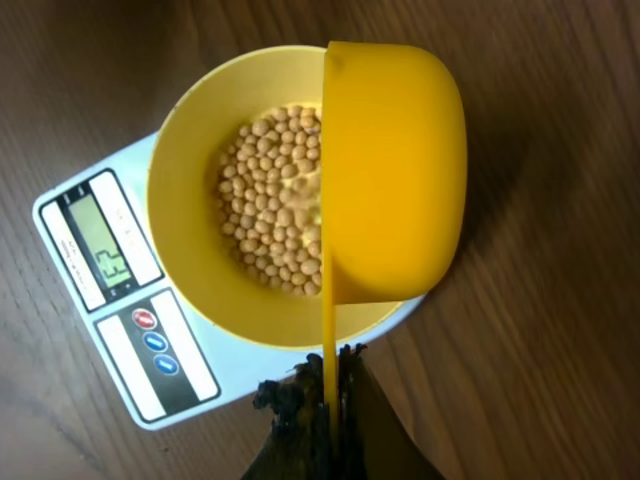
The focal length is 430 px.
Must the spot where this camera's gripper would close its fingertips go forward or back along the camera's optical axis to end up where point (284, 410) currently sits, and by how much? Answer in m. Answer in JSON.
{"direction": "back", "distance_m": 0.020}

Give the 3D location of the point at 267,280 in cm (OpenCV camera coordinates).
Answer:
(-2.6, 2.0, 21.2)

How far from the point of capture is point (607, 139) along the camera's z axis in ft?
0.79

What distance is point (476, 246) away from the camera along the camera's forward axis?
24.9 cm

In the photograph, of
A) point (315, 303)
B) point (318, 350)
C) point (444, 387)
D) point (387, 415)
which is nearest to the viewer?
point (387, 415)

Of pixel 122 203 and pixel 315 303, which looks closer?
pixel 315 303

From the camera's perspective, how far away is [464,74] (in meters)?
0.24

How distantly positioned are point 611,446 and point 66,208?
346 millimetres

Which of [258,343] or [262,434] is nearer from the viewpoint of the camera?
[258,343]

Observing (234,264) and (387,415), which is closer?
(387,415)

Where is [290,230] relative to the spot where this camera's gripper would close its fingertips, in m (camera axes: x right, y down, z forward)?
(-0.014, -0.039, 0.113)

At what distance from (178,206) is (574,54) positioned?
0.23 metres

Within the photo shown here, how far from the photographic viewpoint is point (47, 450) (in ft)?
0.90

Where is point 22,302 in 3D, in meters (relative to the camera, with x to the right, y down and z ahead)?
(-0.185, 0.039, 0.267)

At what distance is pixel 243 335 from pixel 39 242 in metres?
0.17

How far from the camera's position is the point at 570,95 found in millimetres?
239

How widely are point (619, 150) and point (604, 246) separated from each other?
54mm

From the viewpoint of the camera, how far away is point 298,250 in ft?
0.69

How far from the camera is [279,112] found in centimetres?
20.1

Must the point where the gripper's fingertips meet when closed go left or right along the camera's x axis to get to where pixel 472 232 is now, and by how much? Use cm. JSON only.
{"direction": "right", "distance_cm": 8.8}

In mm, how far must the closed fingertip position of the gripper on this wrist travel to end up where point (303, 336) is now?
85

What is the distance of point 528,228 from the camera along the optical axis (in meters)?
0.25

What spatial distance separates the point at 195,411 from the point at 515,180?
22.5 cm

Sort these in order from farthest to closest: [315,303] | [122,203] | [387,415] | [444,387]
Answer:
[444,387] → [122,203] → [315,303] → [387,415]

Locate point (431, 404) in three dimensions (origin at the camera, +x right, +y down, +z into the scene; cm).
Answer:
(6.7, 9.8, 25.8)

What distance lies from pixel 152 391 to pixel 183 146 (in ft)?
0.49

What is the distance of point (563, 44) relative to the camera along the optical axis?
0.24 m
